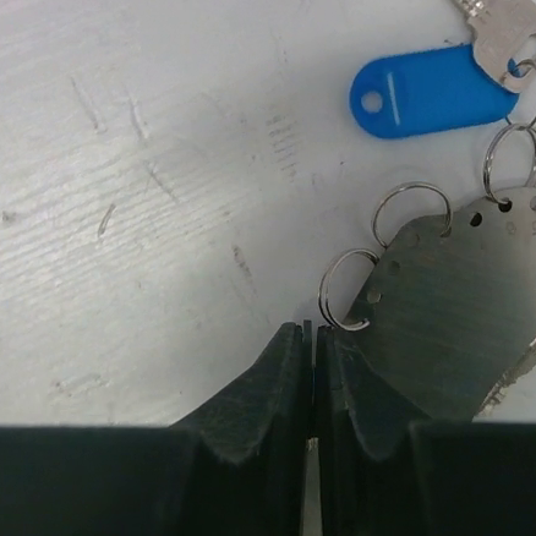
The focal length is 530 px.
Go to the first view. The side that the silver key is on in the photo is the right.
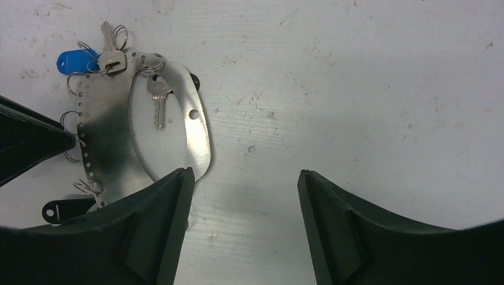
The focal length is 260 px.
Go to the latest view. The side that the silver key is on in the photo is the left.
